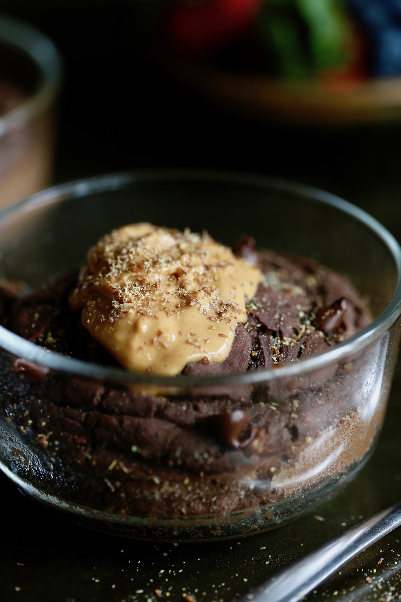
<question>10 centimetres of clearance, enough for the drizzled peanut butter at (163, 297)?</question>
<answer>yes</answer>
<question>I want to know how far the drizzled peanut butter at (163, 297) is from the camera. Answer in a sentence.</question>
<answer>The range from the camera to the drizzled peanut butter at (163, 297) is 28.5 centimetres.</answer>
